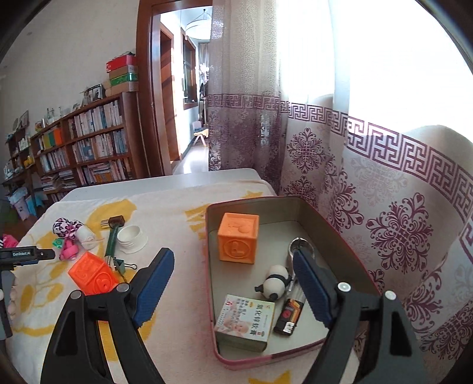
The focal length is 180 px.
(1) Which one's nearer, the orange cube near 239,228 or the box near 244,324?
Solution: the box
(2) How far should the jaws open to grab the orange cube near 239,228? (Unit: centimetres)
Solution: approx. 5.3 centimetres
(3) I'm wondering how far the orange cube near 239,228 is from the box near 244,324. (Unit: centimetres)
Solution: approx. 13.8 centimetres
